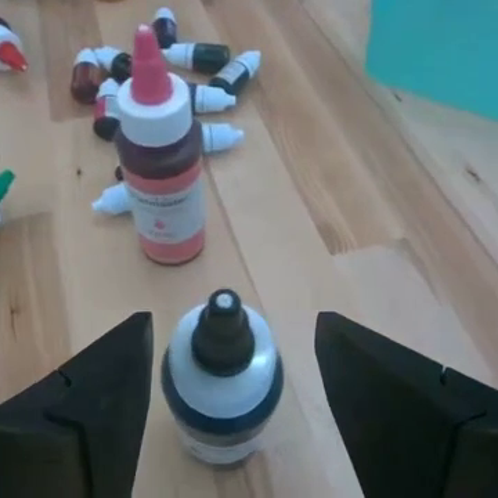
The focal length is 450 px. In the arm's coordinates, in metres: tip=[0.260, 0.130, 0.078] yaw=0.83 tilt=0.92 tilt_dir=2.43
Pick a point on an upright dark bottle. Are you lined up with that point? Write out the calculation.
Upright dark bottle: at (220, 372)
Where the gripper would land, going straight down: (234, 335)
Error right in the picture: about -0.004 m
Error up in the picture: about -0.006 m
Picture right, in the arm's axes = (cos(yaw), sin(yaw)) = (cos(0.83), sin(0.83)) = (0.675, 0.738)
Picture up, in the arm's axes = (-sin(yaw), cos(yaw)) = (-0.738, 0.675)
Move = error right * picture right + error up * picture up = -0.004 * (0.675, 0.738) + (-0.006) * (-0.738, 0.675) = (0.002, -0.007) m
New position = tip + move = (0.260, 0.130) + (0.002, -0.007) = (0.262, 0.123) m
Distance to move = sqrt(0.002^2 + (-0.007)^2) = 0.007 m
Lined up (within 0.02 m)? 0.007 < 0.02, so yes
